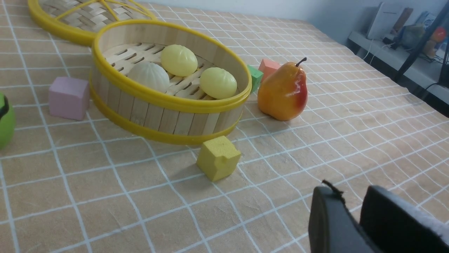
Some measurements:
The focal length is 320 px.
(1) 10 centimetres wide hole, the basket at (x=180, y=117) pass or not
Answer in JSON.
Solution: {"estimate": false}
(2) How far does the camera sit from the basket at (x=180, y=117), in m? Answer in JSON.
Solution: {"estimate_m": 0.374}
